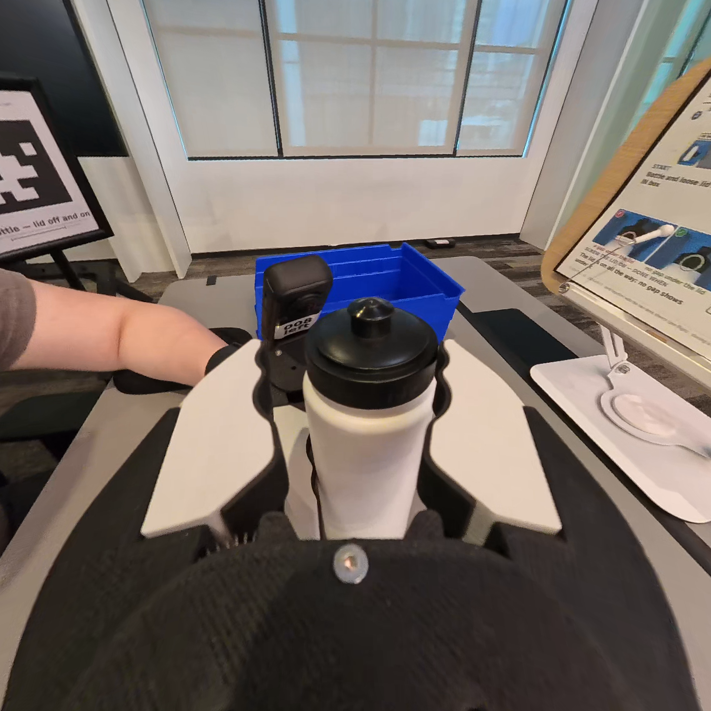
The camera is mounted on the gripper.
- closer to viewer pixel <153, 414> vs pixel <460, 328>: Pixel <153, 414>
- pixel <195, 255> distance from lens: 106.6 in
- viewer distance to pixel <250, 1>: 76.2 in
- pixel <344, 507> depth estimate: 7.3 in
- dist pixel <23, 194> to pixel <41, 157>: 3.5 in
- distance from pixel <250, 1> to pixel <460, 328>: 109.8 in
- range to pixel <41, 157>: 24.9 in
